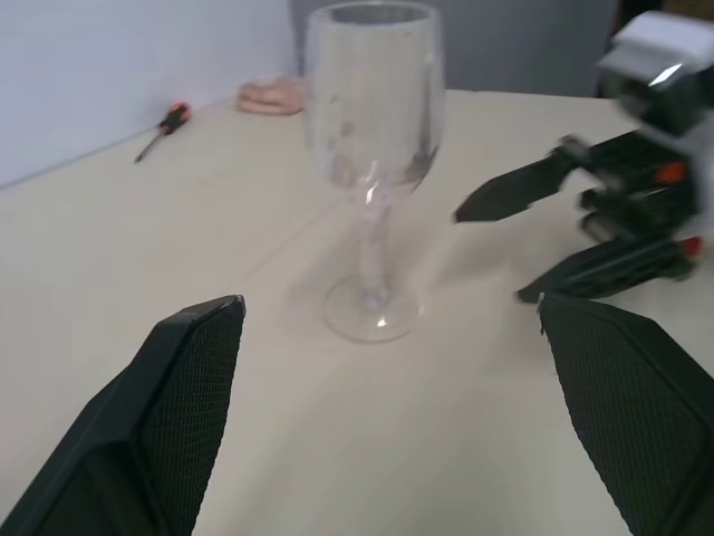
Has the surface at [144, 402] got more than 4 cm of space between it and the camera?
Yes
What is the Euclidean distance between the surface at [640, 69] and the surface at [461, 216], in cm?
11.1
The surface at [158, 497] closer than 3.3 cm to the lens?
No
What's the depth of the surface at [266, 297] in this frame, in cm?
30.6
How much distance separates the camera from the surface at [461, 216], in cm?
26.0
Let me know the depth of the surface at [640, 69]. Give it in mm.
176
